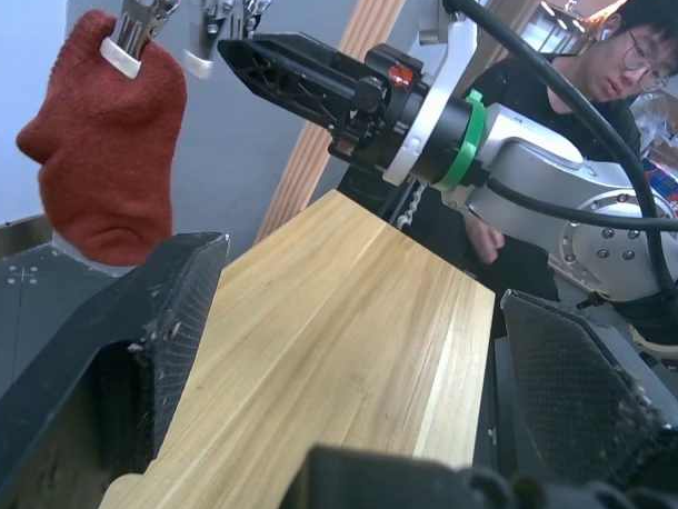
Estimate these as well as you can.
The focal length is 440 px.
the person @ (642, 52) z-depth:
86.1cm.
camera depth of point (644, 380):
6.4cm.
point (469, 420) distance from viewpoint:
43.1cm.
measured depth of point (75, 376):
5.4cm.
